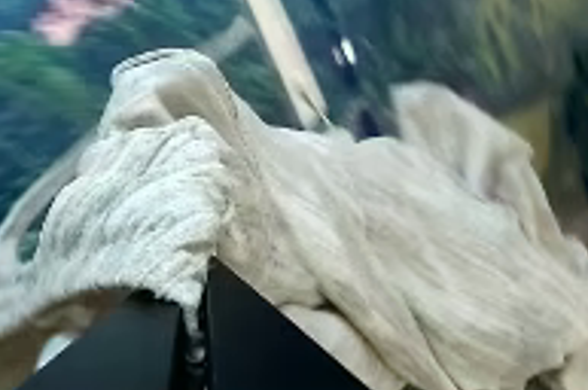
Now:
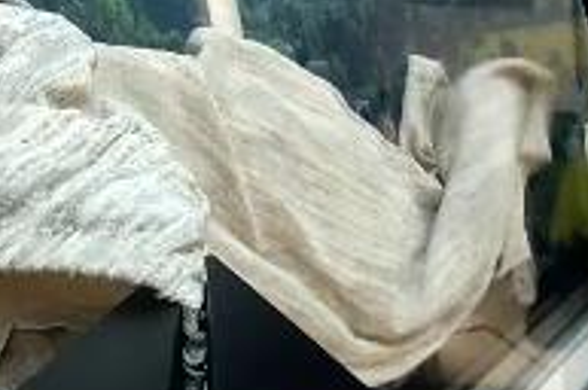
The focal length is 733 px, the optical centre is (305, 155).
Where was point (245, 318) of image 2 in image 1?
on the gripper
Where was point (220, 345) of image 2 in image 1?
on the gripper
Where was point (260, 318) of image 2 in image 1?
on the gripper
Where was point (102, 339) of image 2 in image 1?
on the gripper
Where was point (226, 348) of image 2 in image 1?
on the gripper
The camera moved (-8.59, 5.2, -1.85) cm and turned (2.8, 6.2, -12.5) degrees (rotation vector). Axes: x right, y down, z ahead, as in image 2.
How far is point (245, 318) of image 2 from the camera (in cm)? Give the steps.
Same point in image 1: it moves with the camera, so can't triangulate
Estimated depth: about 12.6 cm
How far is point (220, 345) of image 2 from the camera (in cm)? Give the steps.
Same point in image 1: it moves with the camera, so can't triangulate
Estimated depth: about 11.8 cm
